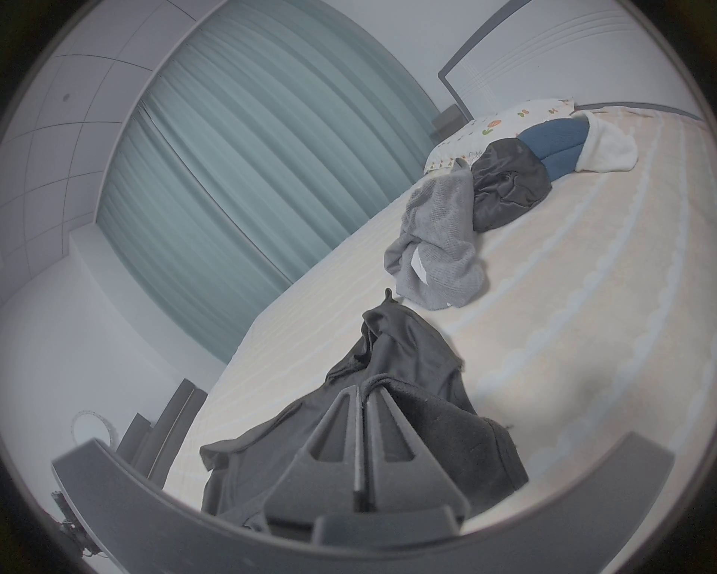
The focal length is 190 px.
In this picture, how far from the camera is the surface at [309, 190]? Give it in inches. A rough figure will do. 49 inches.
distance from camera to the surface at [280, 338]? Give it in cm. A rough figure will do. 60 centimetres.
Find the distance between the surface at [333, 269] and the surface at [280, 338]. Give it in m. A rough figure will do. 0.34 metres.
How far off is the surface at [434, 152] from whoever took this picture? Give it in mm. 823 millimetres.
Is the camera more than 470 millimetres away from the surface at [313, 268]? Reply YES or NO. YES.
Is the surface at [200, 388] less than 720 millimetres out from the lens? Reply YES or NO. NO.
